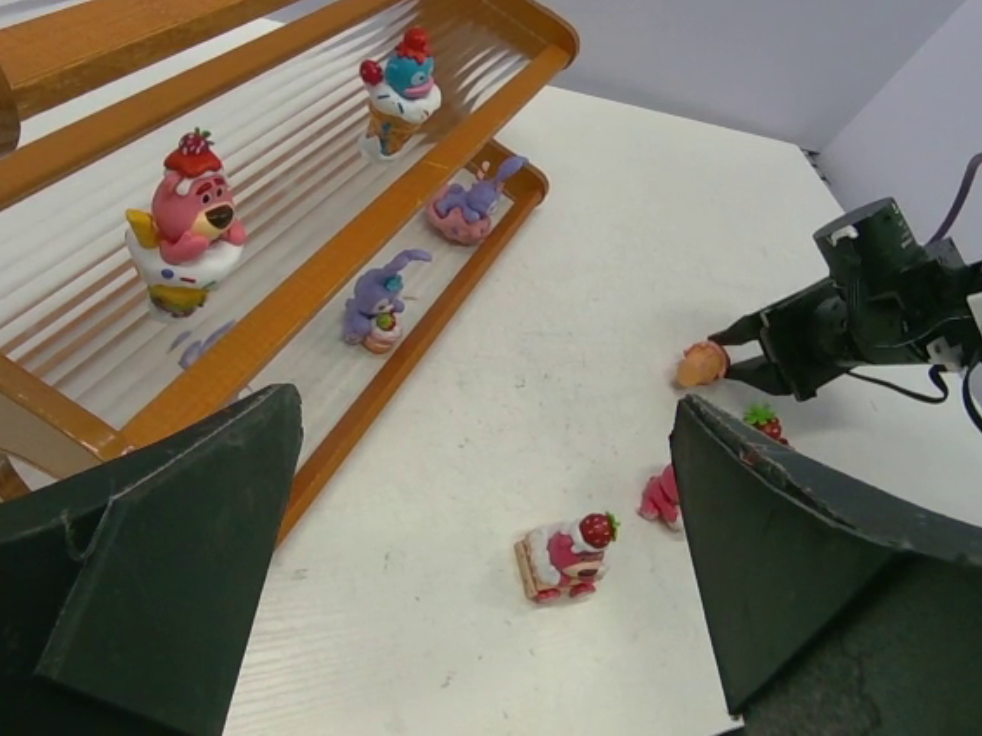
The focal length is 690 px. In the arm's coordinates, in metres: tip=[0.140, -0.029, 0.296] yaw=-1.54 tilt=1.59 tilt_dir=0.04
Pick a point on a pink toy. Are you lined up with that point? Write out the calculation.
Pink toy: pixel (191, 205)
Spot straight below the gripper: (273, 688)
Error right in the picture ≈ -0.087 m
Error up in the picture ≈ 0.104 m
Picture right, in the arm's axes = (cos(yaw), sin(yaw)) = (cos(-1.54), sin(-1.54)) = (0.031, -1.000)
Picture up, in the arm's axes = (-sin(yaw), cos(yaw)) = (1.000, 0.031)
Move = error right × picture right + error up × picture up = -0.087 × (0.031, -1.000) + 0.104 × (1.000, 0.031) = (0.101, 0.090) m
Goal = tip + move = (0.140, -0.029) + (0.101, 0.090) = (0.241, 0.061) m
Length of the move = √(0.101² + 0.090²) = 0.135 m
Lined up (within 0.02 m)? 0.135 ≥ 0.02, so no
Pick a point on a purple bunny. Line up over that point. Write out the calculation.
Purple bunny: pixel (377, 294)
Spot straight below the gripper: (273, 688)
Error right in the picture ≈ 0.008 m
Error up in the picture ≈ 0.237 m
Picture right, in the arm's axes = (cos(yaw), sin(yaw)) = (cos(-1.54), sin(-1.54)) = (0.031, -1.000)
Picture up, in the arm's axes = (-sin(yaw), cos(yaw)) = (1.000, 0.031)
Move = error right × picture right + error up × picture up = 0.008 × (0.031, -1.000) + 0.237 × (1.000, 0.031) = (0.237, -0.001) m
Goal = tip + move = (0.140, -0.029) + (0.237, -0.001) = (0.377, -0.030) m
Length of the move = √(0.237² + (-0.001)²) = 0.237 m
Lined up before moving (within 0.02 m)? 0.237 ≥ 0.02, so no
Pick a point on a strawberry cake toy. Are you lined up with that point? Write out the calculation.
Strawberry cake toy: pixel (563, 554)
Spot straight below the gripper: (273, 688)
Error right in the picture ≈ 0.149 m
Error up in the picture ≈ 0.081 m
Picture right, in the arm's axes = (cos(yaw), sin(yaw)) = (cos(-1.54), sin(-1.54)) = (0.031, -1.000)
Picture up, in the arm's axes = (-sin(yaw), cos(yaw)) = (1.000, 0.031)
Move = error right × picture right + error up × picture up = 0.149 × (0.031, -1.000) + 0.081 × (1.000, 0.031) = (0.086, -0.146) m
Goal = tip + move = (0.140, -0.029) + (0.086, -0.146) = (0.226, -0.175) m
Length of the move = √(0.086² + (-0.146)²) = 0.169 m
Lined up (within 0.02 m)? 0.169 ≥ 0.02, so no
